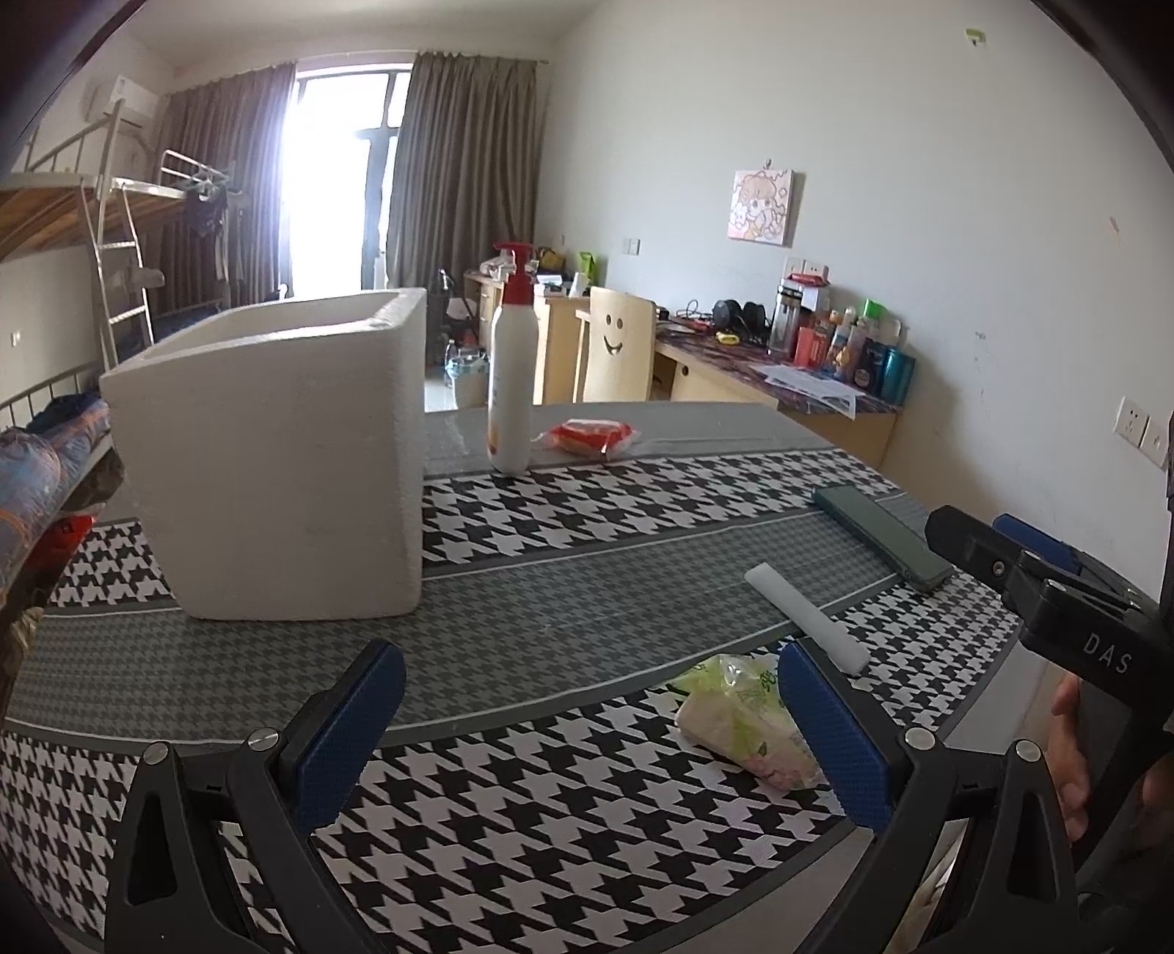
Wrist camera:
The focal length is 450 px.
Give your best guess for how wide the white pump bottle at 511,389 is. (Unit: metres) 0.037 metres
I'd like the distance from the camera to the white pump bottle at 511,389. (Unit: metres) 0.359 metres
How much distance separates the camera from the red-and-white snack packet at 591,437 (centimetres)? 44.1 centimetres
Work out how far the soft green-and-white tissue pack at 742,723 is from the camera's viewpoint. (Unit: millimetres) 189 millimetres
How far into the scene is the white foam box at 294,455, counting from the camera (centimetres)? 17.2 centimetres
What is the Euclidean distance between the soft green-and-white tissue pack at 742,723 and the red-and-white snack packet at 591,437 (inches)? 12.4 inches
